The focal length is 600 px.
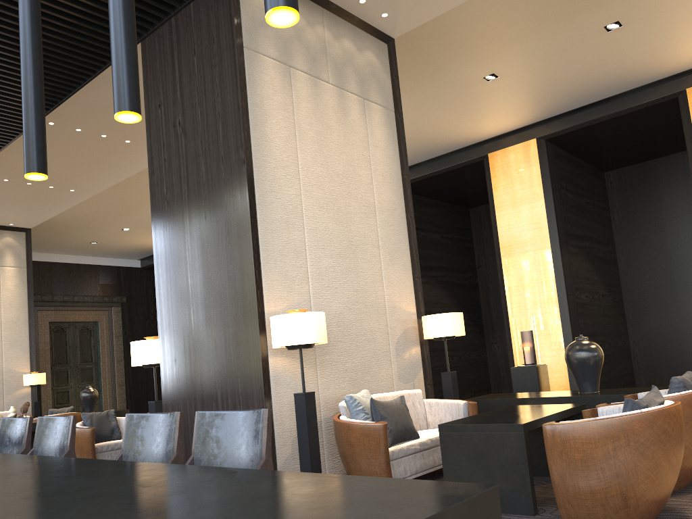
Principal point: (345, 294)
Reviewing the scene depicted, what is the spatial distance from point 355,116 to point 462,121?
4.05m

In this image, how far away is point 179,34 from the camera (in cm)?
488

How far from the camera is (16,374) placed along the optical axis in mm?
11244

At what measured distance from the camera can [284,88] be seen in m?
4.75

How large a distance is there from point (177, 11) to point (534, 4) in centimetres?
356

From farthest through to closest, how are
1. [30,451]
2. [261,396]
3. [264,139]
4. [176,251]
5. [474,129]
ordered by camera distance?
1. [474,129]
2. [176,251]
3. [264,139]
4. [261,396]
5. [30,451]

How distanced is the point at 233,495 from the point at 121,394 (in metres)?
15.8

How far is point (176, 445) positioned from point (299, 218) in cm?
246

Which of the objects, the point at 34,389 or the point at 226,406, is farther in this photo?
the point at 34,389

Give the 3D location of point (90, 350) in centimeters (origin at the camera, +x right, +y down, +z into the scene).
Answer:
(-668, 145, 1563)

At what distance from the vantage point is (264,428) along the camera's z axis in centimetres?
223

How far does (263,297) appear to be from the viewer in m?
4.28

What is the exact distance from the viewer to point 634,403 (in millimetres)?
3010

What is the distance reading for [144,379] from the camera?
16.5 metres

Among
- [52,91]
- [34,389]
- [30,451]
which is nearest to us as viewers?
[30,451]

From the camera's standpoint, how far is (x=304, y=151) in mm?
4828

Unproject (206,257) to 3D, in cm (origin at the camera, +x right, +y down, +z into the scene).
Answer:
(-107, -28, 457)

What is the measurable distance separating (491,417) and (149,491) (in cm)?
288

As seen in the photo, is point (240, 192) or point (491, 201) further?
point (491, 201)

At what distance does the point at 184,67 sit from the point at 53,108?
2364mm

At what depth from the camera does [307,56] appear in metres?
5.04

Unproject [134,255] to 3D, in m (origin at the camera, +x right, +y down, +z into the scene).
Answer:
(-5.73, -1.08, 16.17)

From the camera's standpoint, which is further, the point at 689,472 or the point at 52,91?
the point at 52,91
